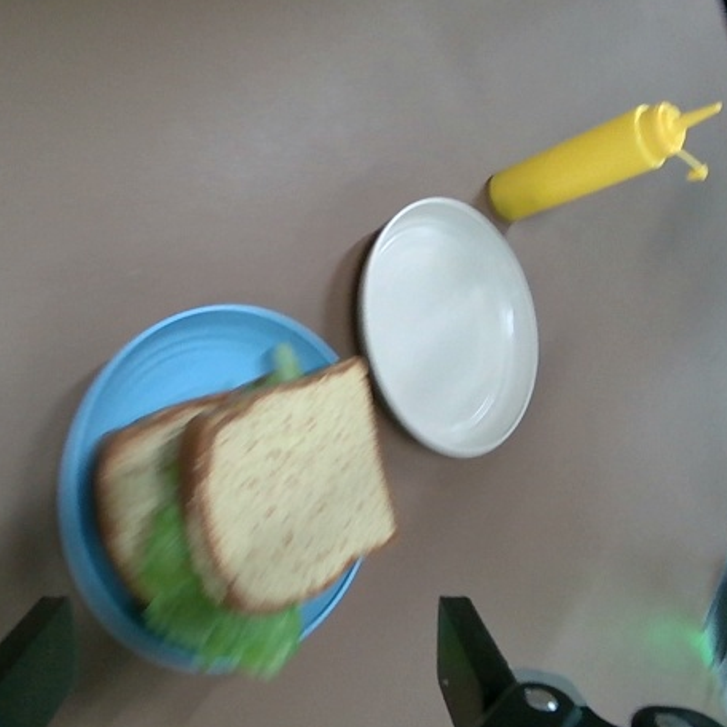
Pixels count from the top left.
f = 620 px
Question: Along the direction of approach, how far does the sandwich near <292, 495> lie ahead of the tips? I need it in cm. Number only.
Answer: 15.2

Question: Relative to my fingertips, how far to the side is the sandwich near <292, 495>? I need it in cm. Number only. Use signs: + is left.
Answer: -0.8

